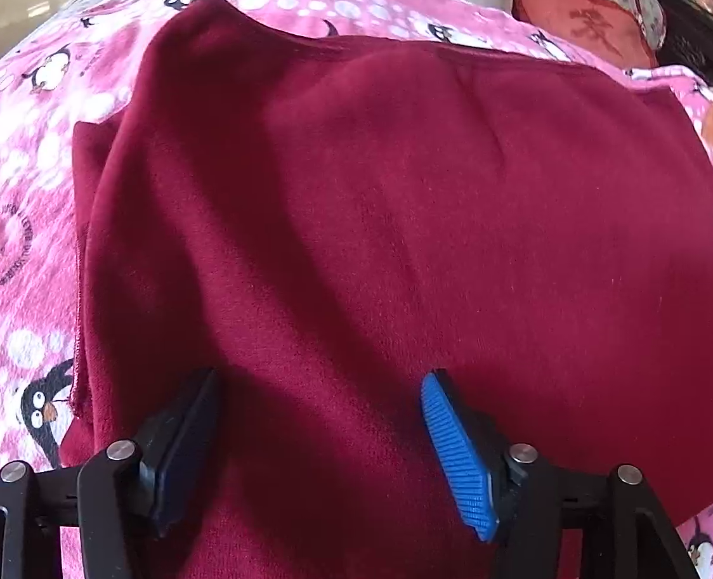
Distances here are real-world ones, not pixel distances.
Between the spot at pixel (x=4, y=281) and the spot at pixel (x=650, y=328), the distance is 29.9 cm.
Between the spot at pixel (x=254, y=394) and the spot at pixel (x=176, y=363), the distance is 2.6 cm.
Between the spot at pixel (x=185, y=108) and the spot at pixel (x=420, y=196), the distance is 10.0 cm.
The distance from the camera to the spot at pixel (x=420, y=196) is 15.4 cm.
